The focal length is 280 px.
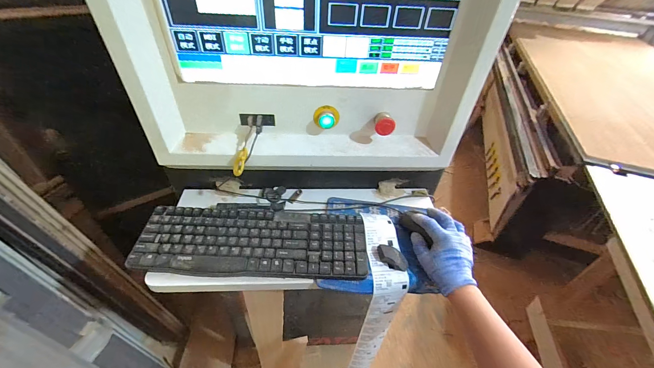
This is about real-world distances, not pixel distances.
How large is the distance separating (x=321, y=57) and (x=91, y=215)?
1.557 meters

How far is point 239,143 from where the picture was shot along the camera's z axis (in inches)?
19.86

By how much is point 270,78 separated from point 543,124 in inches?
69.81

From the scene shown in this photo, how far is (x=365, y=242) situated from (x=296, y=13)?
1.286 ft

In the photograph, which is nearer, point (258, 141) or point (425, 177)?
point (258, 141)

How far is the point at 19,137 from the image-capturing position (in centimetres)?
107.7

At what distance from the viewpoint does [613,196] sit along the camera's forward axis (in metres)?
1.059

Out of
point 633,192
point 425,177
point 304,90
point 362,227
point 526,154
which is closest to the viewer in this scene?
point 304,90

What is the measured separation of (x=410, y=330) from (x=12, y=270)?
64.61 inches

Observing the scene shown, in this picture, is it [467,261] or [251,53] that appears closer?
[251,53]

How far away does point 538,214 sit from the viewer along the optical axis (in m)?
1.674

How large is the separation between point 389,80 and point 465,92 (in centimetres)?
12.5

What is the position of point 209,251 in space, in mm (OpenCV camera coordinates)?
(-199, 114, 468)

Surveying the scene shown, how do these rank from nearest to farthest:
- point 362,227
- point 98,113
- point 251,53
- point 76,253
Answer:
1. point 251,53
2. point 362,227
3. point 76,253
4. point 98,113

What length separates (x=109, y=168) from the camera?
135.2cm

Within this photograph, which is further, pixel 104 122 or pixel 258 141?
pixel 104 122

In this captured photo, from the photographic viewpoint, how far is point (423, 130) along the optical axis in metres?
0.528

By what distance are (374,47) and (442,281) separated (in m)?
0.392

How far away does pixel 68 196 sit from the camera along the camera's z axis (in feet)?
4.209

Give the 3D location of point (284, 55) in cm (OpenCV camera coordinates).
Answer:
(-6.6, -20.0, 42.9)

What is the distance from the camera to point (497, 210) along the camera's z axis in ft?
5.729

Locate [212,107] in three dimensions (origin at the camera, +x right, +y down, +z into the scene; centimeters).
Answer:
(-19.7, -13.2, 47.6)

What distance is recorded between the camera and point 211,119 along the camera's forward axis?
0.491 meters
